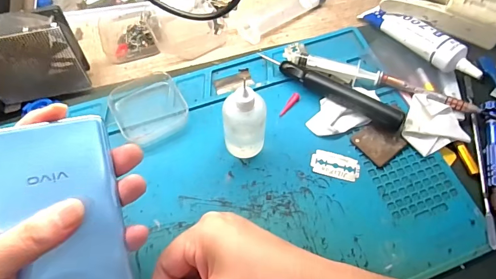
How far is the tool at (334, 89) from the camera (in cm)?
35.5
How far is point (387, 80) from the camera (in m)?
0.359
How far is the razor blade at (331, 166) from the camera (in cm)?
33.0
